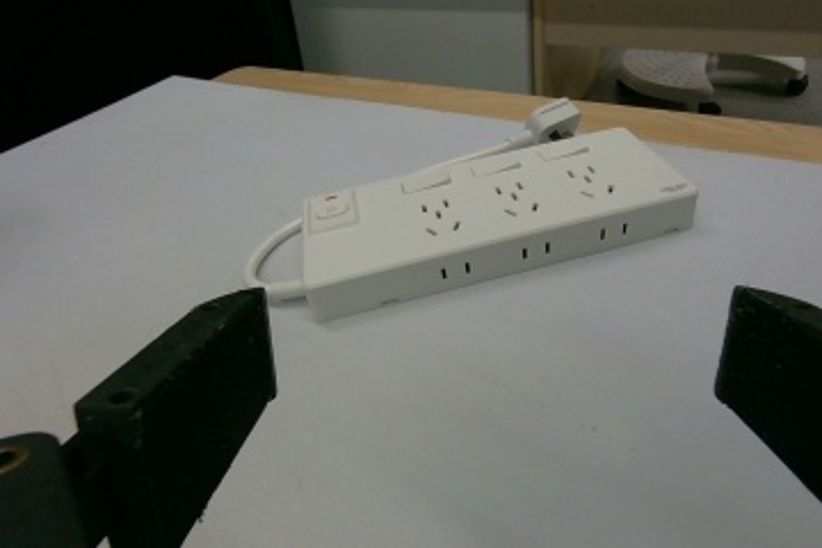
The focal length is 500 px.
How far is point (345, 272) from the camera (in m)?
0.247
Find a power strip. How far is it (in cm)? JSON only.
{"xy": [423, 234], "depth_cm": 26.2}
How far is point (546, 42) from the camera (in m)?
1.371
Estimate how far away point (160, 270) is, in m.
0.310
